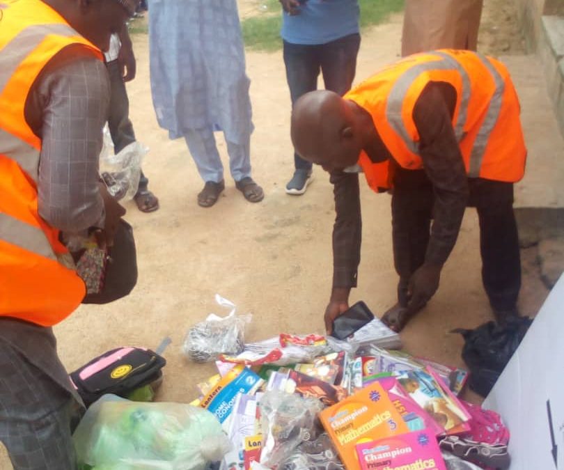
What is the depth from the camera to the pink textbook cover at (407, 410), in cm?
184.3
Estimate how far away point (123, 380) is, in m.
2.312
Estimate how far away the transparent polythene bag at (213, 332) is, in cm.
258.2
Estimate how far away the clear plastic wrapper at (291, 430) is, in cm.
189.6
